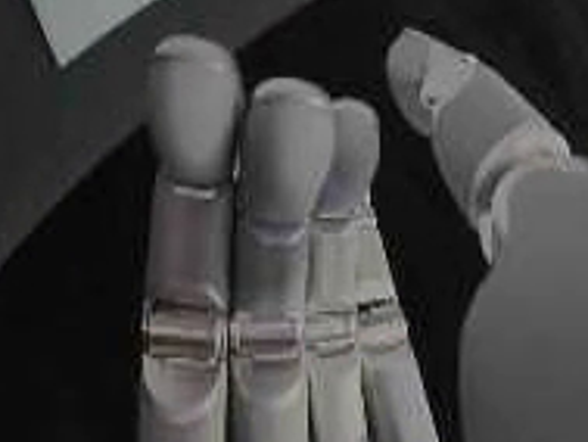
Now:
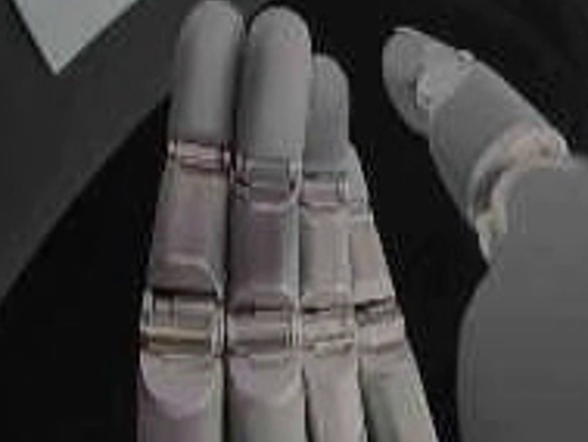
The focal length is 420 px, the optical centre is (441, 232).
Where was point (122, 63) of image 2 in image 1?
[128, 67]
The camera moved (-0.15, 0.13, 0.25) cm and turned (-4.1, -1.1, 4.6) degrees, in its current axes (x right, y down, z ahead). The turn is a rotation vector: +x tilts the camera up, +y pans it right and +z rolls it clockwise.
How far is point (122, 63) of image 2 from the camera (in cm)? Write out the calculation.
In image 1: (128, 67)
Lens distortion: too large to triangulate
Depth ≈ 21.3 cm
